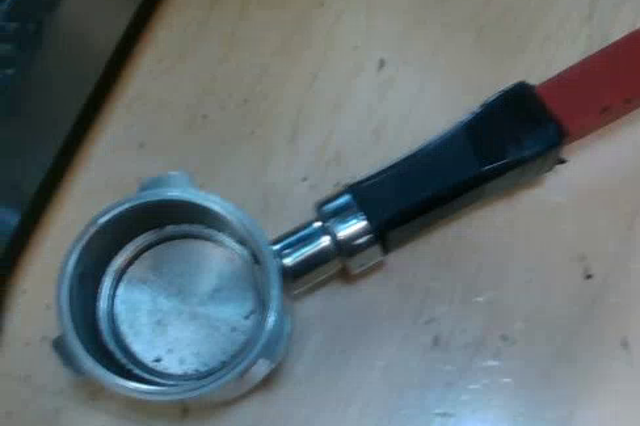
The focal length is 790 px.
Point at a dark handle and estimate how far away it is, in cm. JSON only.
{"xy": [508, 142], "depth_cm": 25.1}
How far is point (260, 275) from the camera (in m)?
0.232
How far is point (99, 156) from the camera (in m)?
0.264
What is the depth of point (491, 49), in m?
0.291
